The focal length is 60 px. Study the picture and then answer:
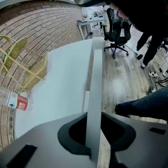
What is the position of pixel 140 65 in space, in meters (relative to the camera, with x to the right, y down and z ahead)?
(1.208, -0.410, 0.843)

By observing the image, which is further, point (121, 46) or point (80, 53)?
point (121, 46)

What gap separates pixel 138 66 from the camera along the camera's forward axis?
86.3 cm

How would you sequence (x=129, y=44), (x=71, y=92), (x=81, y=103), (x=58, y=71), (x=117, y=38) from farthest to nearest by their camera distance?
(x=129, y=44)
(x=117, y=38)
(x=58, y=71)
(x=71, y=92)
(x=81, y=103)

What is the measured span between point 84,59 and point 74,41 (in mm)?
1400

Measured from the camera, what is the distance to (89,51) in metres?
0.28

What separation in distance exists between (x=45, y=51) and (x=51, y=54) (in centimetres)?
31.9

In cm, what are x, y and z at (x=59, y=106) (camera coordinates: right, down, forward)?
(-8.9, 7.9, 19.4)

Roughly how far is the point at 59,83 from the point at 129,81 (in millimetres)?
1062

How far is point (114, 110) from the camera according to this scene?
712 mm

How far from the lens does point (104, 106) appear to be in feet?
2.59

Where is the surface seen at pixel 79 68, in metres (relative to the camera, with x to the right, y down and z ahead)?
(-0.022, -0.069, 0.246)

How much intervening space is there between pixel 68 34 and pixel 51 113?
1.42 m

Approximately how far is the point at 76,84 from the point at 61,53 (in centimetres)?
29.0

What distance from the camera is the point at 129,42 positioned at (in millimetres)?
1303

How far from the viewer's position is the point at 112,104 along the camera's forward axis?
29.84 inches

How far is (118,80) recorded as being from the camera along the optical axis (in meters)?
0.90

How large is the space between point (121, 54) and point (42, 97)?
5.356ft

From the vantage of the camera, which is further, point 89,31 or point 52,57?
point 89,31

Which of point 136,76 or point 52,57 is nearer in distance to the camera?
point 52,57

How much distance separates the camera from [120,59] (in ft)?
3.56

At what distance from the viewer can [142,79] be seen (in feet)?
2.36

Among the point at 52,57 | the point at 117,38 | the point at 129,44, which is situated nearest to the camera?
the point at 52,57
